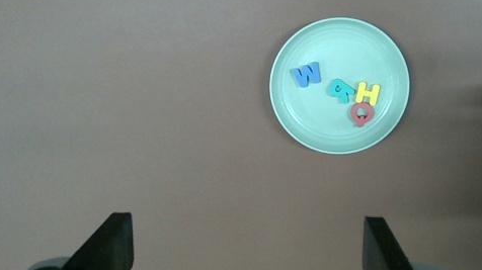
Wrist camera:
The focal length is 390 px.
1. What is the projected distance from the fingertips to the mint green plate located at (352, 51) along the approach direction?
About 421 mm.
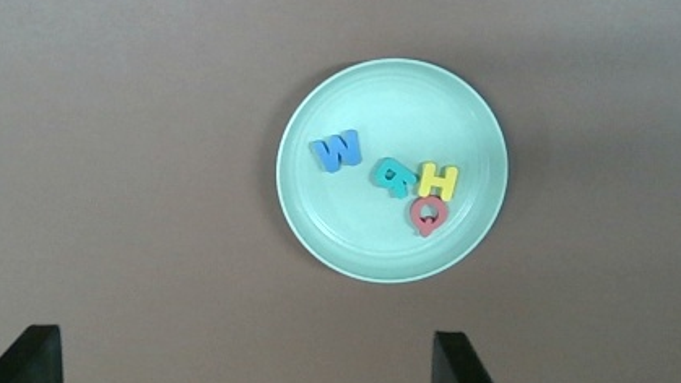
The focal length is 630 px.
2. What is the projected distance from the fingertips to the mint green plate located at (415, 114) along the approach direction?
About 398 mm.
